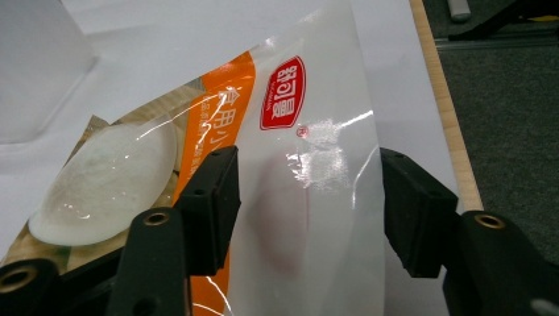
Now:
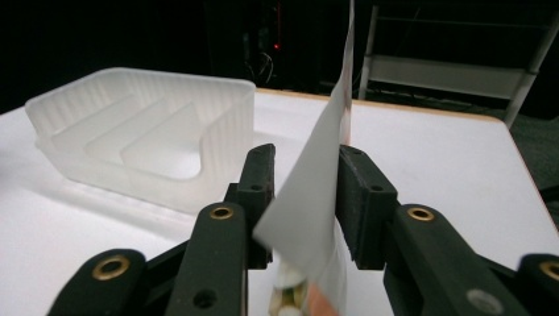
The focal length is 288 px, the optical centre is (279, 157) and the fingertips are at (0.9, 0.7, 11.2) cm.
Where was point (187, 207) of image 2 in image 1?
[12, 134]
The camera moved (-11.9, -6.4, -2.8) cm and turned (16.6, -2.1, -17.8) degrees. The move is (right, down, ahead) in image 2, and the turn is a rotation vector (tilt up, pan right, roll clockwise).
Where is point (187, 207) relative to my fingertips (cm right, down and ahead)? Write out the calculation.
In image 1: (12, 134)
Lens distortion: small
With the camera's turn undone = (12, 134) rotated by (-16.6, 2.1, 17.8) degrees = (42, 140)
Shift in x = 42 - 187 = -145 px
Pixels from centre = 42 - 279 = -237 px
Depth = (focal length · move right - pixels from centre · move ahead) / shift = (288 · (-11.9) - (-237) · (-2.8)) / (-145) = (-3427.2 - 663.6) / (-145) = -4090.8 / (-145) = 28.2 cm
Right of the camera = (x - centre x) · depth / focal length = (187 - 279) · 28.2 / 288 = -9.0 cm
Down from the camera = (y - centre y) · depth / focal length = (207 - 157) · 28.2 / 288 = 4.9 cm
Offset = (right, down, depth) - fingertips = (-9.0, 4.9, 28.2) - (0.9, 0.7, 11.2) = (-9.9, 4.2, 17.0) cm
Between the fingers? no
